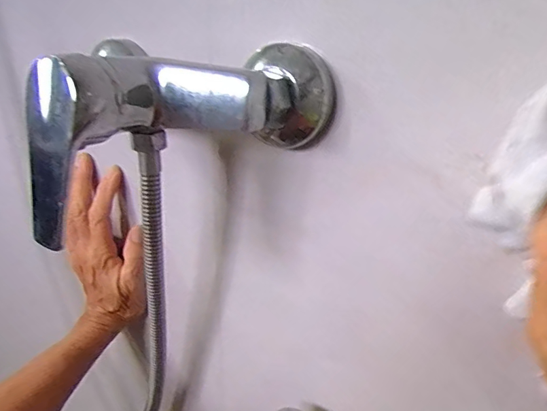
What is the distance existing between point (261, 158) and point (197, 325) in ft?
0.582

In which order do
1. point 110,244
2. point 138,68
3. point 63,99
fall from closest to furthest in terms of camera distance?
1. point 63,99
2. point 138,68
3. point 110,244

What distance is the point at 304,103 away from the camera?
0.274 m

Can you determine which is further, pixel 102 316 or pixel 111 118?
pixel 102 316

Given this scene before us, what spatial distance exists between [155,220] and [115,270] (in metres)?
0.118

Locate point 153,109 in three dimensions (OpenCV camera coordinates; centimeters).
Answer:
(-6.9, -5.6, 25.8)

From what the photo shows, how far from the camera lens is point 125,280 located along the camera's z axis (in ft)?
1.296

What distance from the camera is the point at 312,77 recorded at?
0.279 metres

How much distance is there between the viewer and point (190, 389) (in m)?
0.432

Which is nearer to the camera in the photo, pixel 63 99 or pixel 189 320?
pixel 63 99

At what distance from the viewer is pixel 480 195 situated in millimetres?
226

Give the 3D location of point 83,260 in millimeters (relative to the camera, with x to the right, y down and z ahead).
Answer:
(-175, 50, 409)

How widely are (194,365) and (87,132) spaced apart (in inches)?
10.45

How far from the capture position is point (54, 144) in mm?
231

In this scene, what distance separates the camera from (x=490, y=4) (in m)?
1.814

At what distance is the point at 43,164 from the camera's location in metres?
0.235

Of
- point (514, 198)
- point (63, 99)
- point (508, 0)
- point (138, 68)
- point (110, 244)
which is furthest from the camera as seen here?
point (508, 0)

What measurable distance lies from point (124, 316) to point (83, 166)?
0.145 metres

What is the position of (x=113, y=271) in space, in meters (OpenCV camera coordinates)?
(-0.143, 0.059, 0.398)

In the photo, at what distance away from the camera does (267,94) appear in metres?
0.246

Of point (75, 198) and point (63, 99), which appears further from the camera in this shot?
point (75, 198)

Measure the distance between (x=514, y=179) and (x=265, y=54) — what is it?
15.9 cm

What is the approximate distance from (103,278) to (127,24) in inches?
8.52
